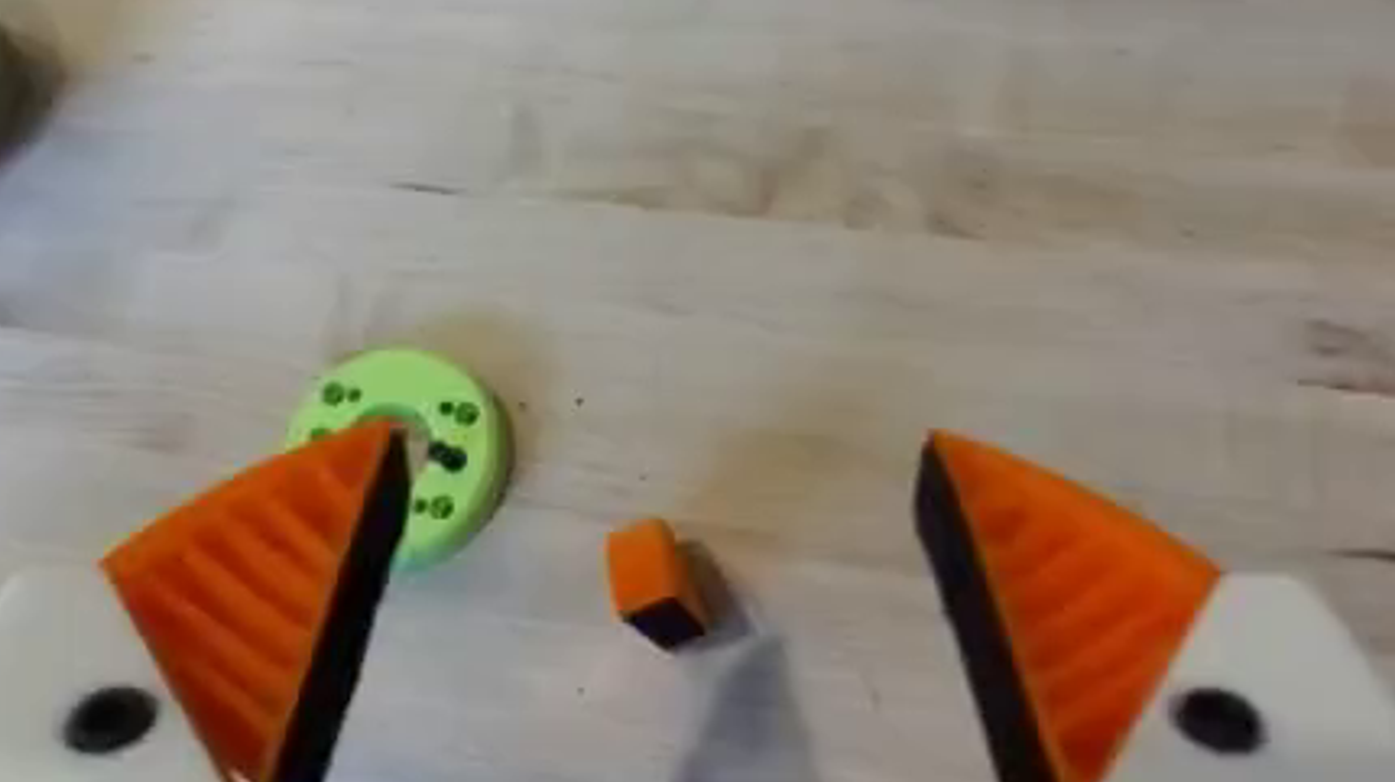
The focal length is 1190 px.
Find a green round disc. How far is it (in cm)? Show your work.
Pixel: (403, 387)
Opposite edges: (337, 365), (484, 525)
Size in the image = sqrt((484 - 337)**2 + (525 - 365)**2) = 217 px
True size ~ 9.0 cm
Distance from the camera = focal length * true size / size in the image = 1190 * 9.0 / 217 = 49.4 cm
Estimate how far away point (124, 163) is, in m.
0.558
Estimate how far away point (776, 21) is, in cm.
51.8
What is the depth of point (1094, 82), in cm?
48.1
